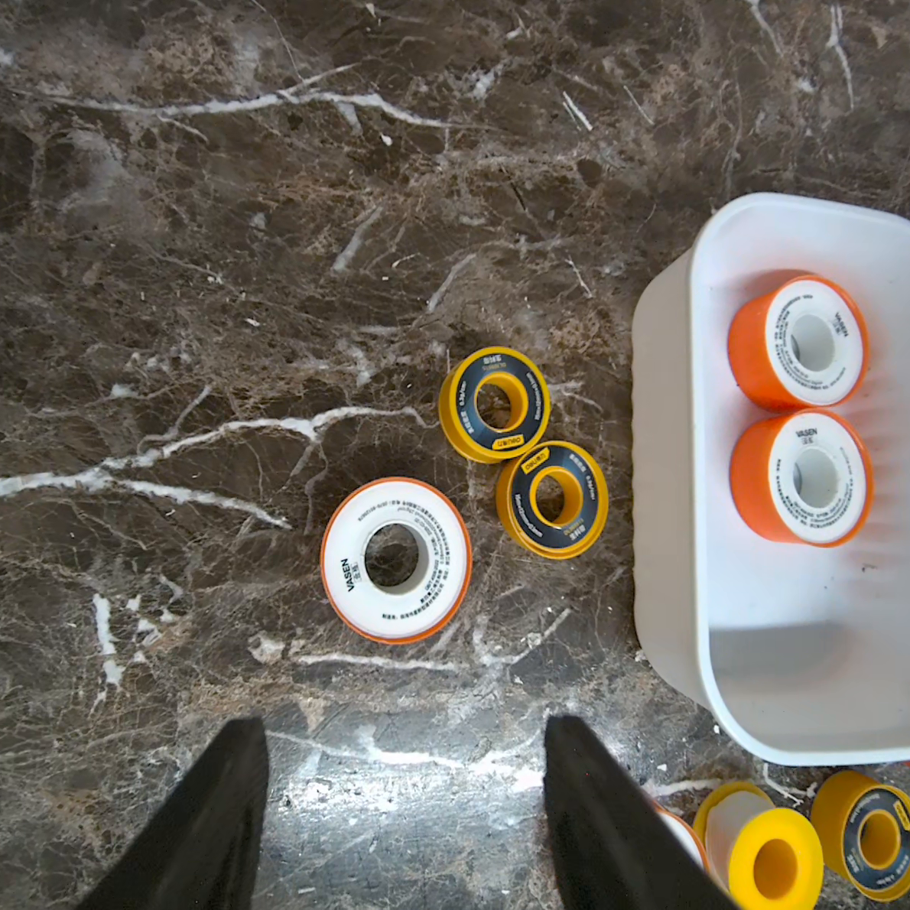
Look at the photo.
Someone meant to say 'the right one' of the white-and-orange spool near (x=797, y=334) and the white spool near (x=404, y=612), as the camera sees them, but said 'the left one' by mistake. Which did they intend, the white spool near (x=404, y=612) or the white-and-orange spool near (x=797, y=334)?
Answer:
the white-and-orange spool
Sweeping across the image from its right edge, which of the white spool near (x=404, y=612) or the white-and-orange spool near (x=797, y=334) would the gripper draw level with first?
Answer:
the white-and-orange spool
